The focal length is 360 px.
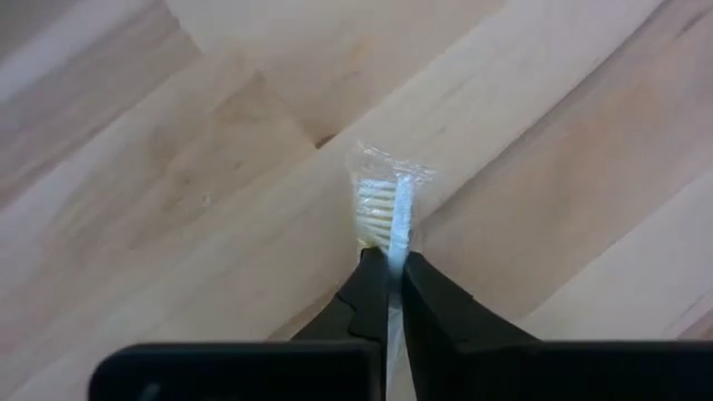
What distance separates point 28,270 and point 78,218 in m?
0.021

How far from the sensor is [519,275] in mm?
120

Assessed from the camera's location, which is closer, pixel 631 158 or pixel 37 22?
pixel 37 22

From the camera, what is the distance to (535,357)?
0.036 m

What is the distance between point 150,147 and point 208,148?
17 mm

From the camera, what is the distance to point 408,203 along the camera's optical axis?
111mm

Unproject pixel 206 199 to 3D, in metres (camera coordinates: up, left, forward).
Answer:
(0.001, 0.046, 0.109)

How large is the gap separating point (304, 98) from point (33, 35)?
0.077m

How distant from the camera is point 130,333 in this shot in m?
0.111

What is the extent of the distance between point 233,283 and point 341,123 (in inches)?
2.36

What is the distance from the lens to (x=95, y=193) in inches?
4.16

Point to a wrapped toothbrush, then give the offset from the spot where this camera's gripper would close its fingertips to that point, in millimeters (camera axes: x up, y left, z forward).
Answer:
[388,212], offset (17, 1, 2)

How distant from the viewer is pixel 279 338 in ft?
0.377

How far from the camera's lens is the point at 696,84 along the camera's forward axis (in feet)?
0.393

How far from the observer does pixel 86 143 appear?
0.342ft

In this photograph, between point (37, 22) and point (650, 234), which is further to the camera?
point (650, 234)

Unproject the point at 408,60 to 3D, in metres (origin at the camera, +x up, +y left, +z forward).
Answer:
(0.044, -0.015, 0.110)
